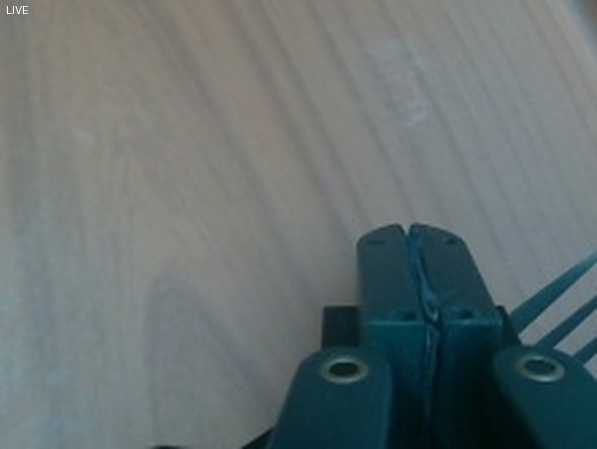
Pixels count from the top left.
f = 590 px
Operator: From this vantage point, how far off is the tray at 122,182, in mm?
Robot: 123 millimeters
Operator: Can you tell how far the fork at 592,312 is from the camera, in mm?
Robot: 115 millimeters
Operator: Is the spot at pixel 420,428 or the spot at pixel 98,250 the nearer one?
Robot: the spot at pixel 420,428
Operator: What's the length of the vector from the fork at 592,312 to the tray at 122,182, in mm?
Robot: 100 millimeters
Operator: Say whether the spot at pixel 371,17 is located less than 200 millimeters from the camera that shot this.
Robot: yes
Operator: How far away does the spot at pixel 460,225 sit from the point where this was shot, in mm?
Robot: 121 millimeters
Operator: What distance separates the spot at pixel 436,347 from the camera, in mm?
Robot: 74 millimeters
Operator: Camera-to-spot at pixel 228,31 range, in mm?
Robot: 136 millimeters
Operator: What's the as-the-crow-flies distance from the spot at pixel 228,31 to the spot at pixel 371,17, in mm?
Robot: 33 millimeters
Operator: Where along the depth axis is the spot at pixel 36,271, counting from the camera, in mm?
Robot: 117 millimeters
